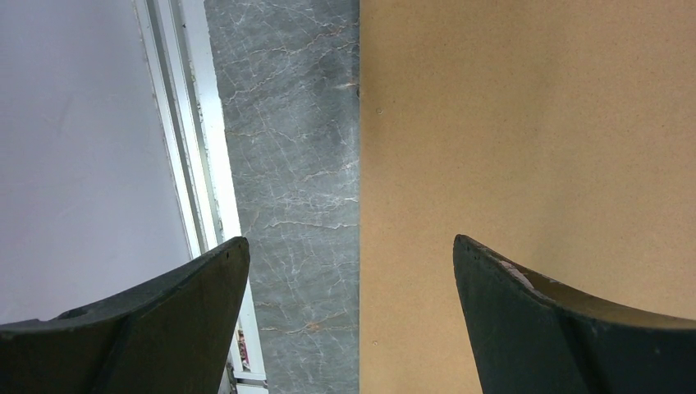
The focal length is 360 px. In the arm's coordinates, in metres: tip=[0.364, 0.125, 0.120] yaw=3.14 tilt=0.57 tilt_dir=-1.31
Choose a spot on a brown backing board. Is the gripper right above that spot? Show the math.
Brown backing board: pixel (528, 96)
Going straight down, the gripper lands at: (374, 175)
Error right in the picture ≈ 0.093 m
Error up in the picture ≈ 0.054 m
Picture right, in the arm's axes = (cos(yaw), sin(yaw)) = (cos(3.14), sin(3.14)) = (-1.000, 0.002)
Picture up, in the arm's axes = (-sin(yaw), cos(yaw)) = (-0.002, -1.000)
Move = error right · picture right + error up · picture up = 0.093 · (-1.000, 0.002) + 0.054 · (-0.002, -1.000) = (-0.093, -0.054) m
Goal = tip + move = (0.364, 0.125) + (-0.093, -0.054) = (0.271, 0.071) m
Length of the move = √((-0.093)² + (-0.054)²) = 0.108 m
Lined up (within 0.02 m)? 0.108 ≥ 0.02, so no
